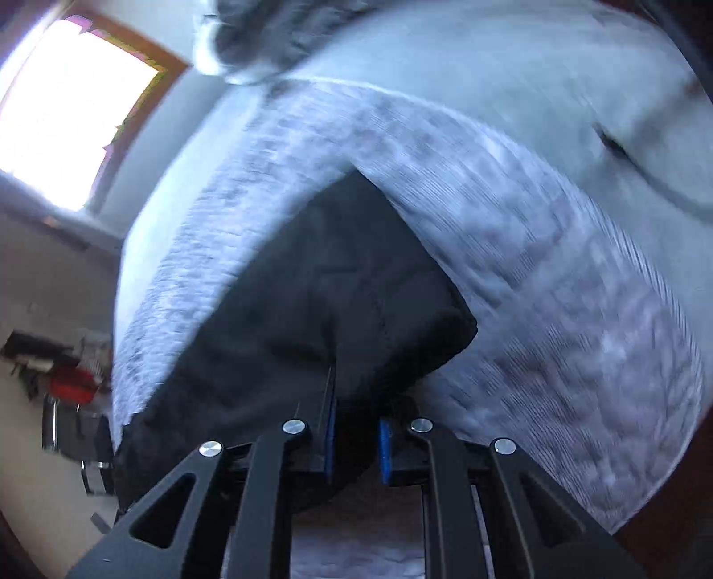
Q1. Range to the surface at 497,296?
A1. I'd say 0.144 m.

Q2. Taking depth into account, what's the distance between the surface at 356,520 and the surface at 427,462?
A2. 0.137 m or so.

Q3. Which lies at a shorter distance from the camera: the surface at 249,189 or the surface at 262,228?
A3. The surface at 262,228 is closest.

Q4. Say the depth of the surface at 174,274.
A4. Close to 0.506 m.

Q5. What depth does the camera see the surface at 427,462 at?
A5. About 0.065 m.

